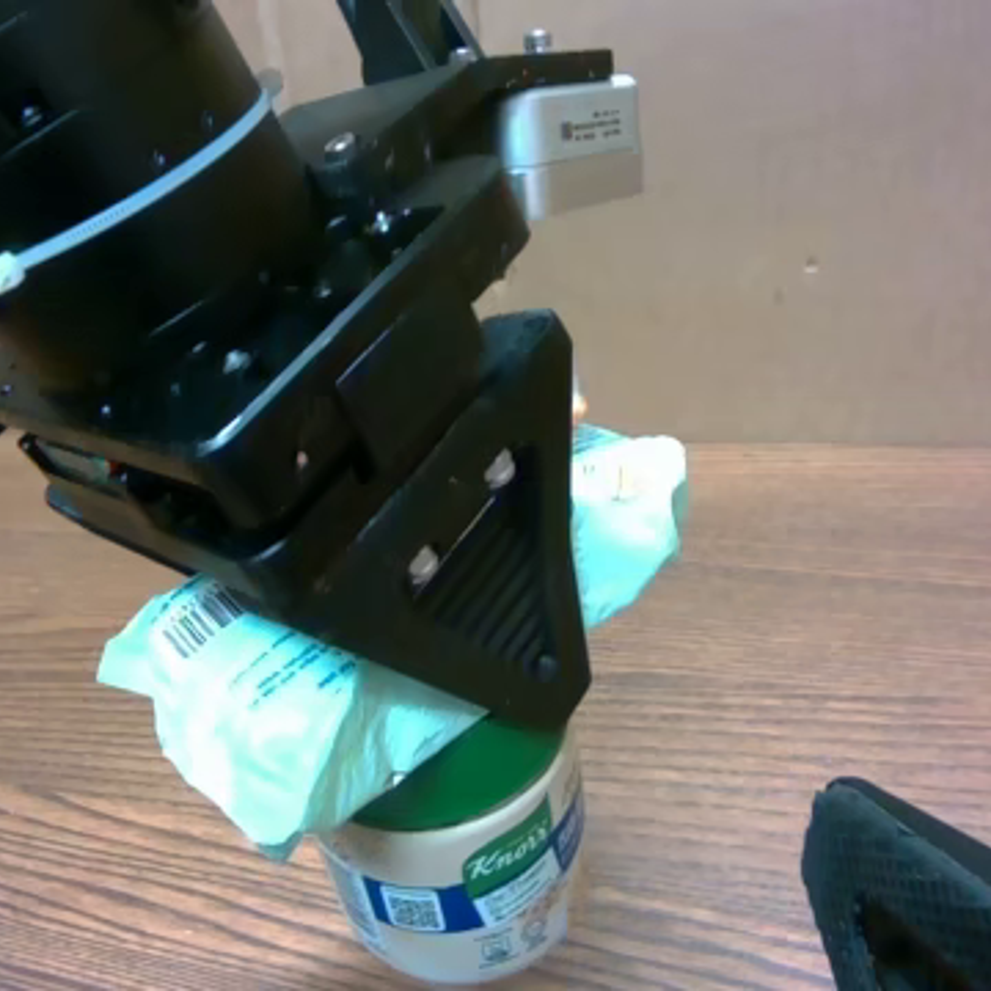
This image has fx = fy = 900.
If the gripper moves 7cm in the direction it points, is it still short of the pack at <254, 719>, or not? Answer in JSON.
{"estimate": false}

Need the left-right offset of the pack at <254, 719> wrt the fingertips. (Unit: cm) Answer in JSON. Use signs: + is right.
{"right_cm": -2.0}

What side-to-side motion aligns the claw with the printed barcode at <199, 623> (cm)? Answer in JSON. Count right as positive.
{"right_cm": -3.1}

